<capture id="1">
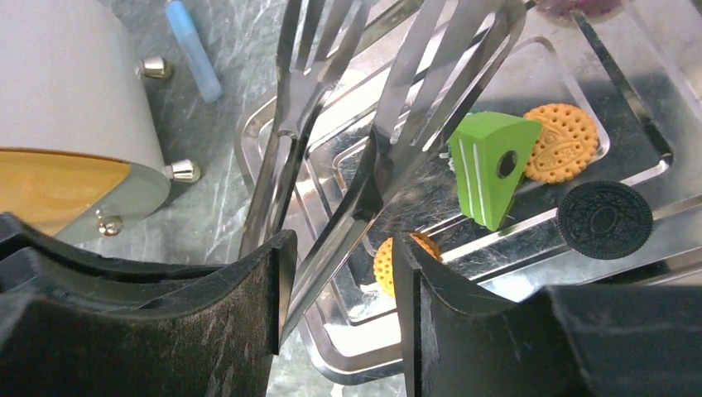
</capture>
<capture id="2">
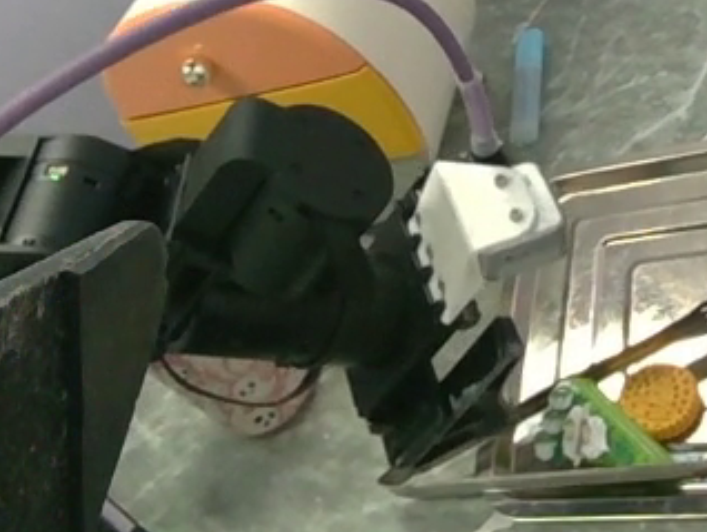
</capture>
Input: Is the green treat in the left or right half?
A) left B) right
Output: B)
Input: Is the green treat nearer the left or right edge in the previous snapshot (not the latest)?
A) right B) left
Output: A)
